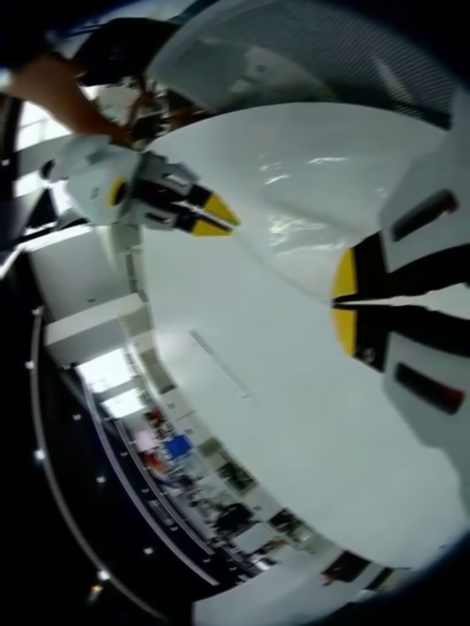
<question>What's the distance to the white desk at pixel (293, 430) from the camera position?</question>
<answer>0.39 m.</answer>
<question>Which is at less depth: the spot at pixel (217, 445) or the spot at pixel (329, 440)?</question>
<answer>The spot at pixel (329, 440).</answer>
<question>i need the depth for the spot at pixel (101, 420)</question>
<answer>4.53 m.</answer>
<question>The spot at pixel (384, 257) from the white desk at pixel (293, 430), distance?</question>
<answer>0.44 m.</answer>
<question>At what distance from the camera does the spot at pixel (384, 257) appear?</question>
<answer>0.06 m.</answer>
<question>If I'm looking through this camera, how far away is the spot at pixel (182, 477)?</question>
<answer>3.51 m.</answer>
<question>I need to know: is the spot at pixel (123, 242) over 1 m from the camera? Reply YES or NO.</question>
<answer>YES.</answer>
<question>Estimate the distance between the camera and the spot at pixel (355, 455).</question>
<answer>0.26 m.</answer>
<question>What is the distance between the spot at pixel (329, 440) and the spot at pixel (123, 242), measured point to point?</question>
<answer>2.54 m.</answer>
